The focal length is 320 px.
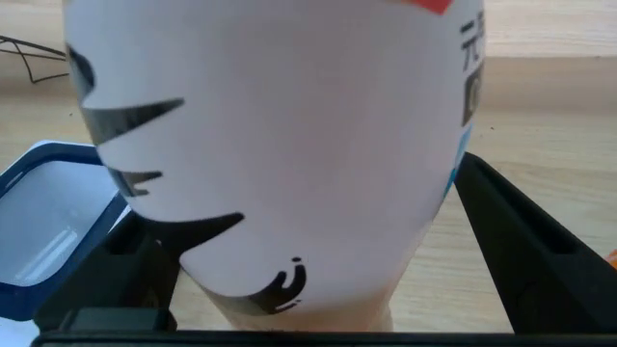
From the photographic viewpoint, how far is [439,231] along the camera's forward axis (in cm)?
18.9

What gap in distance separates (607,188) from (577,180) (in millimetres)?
16

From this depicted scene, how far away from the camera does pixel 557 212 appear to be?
194 millimetres

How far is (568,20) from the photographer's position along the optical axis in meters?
0.317

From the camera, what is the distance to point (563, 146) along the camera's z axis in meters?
0.236

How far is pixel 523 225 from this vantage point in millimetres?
84

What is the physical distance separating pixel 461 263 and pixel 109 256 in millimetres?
167

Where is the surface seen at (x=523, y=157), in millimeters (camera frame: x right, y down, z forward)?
(160, -11, 231)

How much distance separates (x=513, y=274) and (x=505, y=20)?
34.3 cm

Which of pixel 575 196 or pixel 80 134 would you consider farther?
pixel 80 134

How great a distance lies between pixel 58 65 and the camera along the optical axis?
43.1 cm

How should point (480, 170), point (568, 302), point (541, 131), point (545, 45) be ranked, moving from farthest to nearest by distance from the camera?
point (545, 45) → point (541, 131) → point (480, 170) → point (568, 302)

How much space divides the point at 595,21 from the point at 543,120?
15.3 centimetres

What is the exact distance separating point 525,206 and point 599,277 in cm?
2.4

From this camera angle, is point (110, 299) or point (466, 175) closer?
point (110, 299)

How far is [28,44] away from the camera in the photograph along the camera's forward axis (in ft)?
1.491

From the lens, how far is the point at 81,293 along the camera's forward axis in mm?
67

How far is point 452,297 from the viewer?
15.9 cm

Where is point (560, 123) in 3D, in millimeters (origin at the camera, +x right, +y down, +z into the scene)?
(209, -40, 256)

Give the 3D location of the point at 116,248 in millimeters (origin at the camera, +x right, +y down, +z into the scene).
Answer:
(-48, 19, 79)

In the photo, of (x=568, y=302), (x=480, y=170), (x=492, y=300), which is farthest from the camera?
(x=492, y=300)

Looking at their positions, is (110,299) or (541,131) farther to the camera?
(541,131)

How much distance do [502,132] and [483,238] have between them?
0.630 feet
